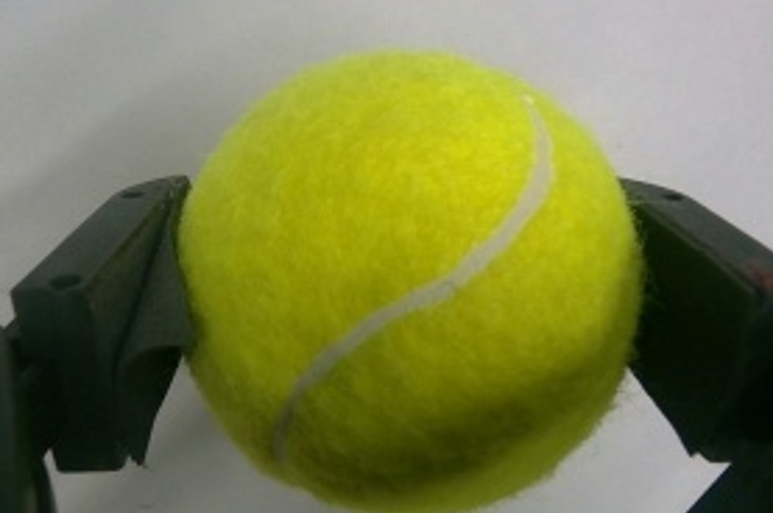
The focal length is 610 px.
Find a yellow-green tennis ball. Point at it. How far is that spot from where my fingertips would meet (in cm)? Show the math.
Where the fingertips would meet: at (395, 230), depth ≈ 10.8 cm
Yellow-green tennis ball: at (411, 249), depth ≈ 5.7 cm
Forward = object depth − fingertip depth = 5.7 − 10.8 = -5.1 cm
Right of the fingertips ≈ -0.1 cm
Down from the fingertips ≈ 0.4 cm
Straight-line distance = √(forward² + right² + down²) = √((-5.1)² + (-0.1)² + 0.4²) = 5.1 cm
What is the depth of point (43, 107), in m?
0.127
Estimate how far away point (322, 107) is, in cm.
6.4
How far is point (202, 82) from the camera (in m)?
0.136
